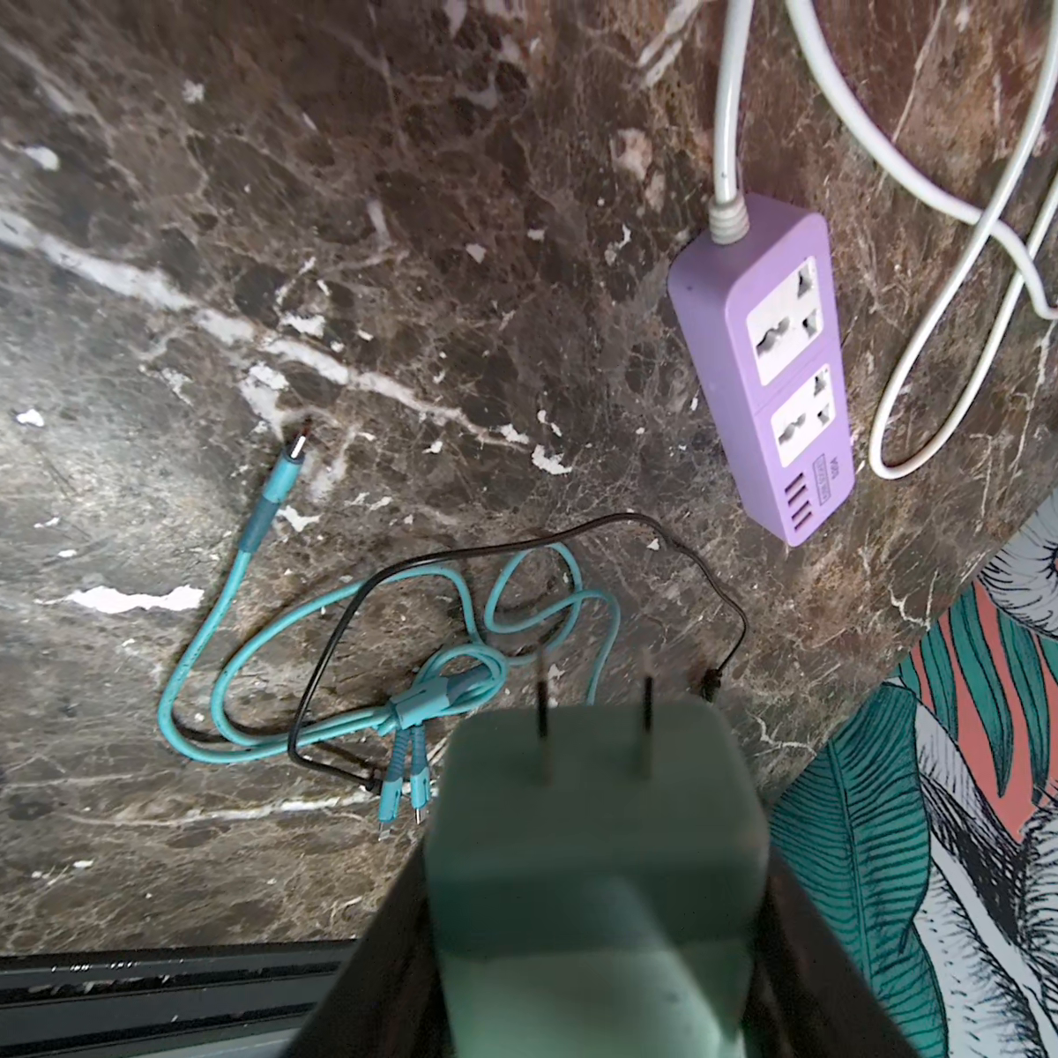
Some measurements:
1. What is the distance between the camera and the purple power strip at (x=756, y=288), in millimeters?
roughly 202mm
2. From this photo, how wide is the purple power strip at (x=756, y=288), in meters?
roughly 0.06m
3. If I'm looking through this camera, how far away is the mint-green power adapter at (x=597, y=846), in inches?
roughly 3in
